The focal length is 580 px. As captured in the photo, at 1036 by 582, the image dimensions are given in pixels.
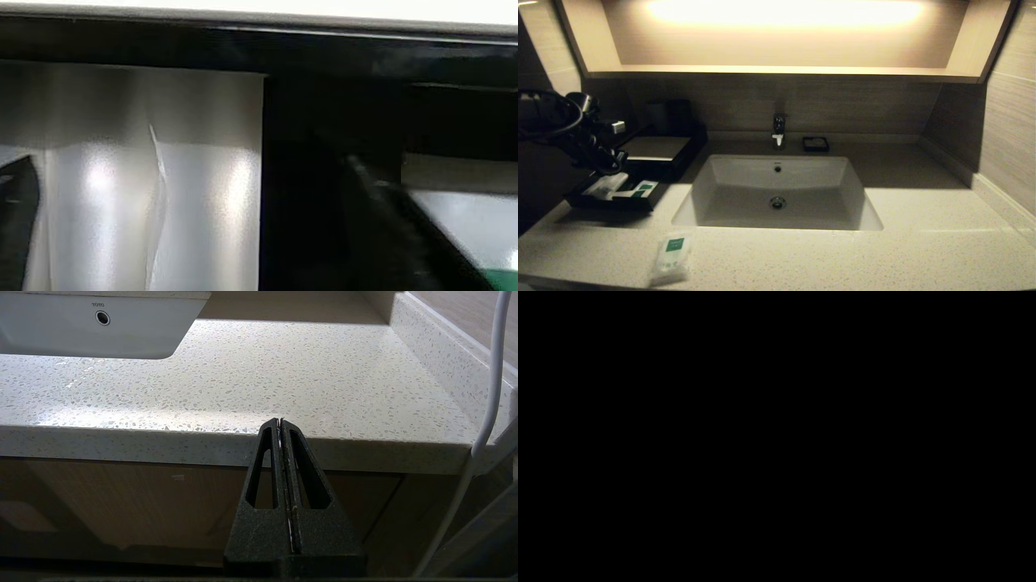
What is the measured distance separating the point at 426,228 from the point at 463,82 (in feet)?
0.077

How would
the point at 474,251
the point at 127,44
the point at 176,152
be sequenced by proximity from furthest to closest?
the point at 474,251
the point at 176,152
the point at 127,44

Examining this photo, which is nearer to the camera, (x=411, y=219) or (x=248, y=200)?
(x=411, y=219)

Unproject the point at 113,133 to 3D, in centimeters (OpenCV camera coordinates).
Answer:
(-3.2, -0.3, 12.7)

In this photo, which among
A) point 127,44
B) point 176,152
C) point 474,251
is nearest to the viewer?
point 127,44

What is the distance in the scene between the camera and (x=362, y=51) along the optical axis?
0.315 feet

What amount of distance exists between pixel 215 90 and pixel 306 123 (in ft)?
0.095

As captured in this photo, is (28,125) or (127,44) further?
(28,125)

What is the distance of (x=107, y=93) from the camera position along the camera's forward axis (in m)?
0.126

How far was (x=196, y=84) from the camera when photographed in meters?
0.124

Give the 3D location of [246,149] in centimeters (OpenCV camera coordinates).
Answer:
(-0.3, 0.1, 13.3)

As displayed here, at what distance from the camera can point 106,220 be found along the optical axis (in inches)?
5.10

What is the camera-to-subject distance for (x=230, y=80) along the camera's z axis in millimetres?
128

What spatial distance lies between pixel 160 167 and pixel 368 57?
0.052 m

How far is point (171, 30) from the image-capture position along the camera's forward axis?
0.093 meters

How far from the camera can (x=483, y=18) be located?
9.8 cm

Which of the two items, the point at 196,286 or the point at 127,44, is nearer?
the point at 127,44

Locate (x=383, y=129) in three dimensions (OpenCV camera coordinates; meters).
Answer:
(0.028, -0.003, 0.147)

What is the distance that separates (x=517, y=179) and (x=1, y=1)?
12.3 centimetres

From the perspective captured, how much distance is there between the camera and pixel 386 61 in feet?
0.317

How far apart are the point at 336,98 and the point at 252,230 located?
0.037 metres

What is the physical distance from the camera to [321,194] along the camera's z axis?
0.150 metres
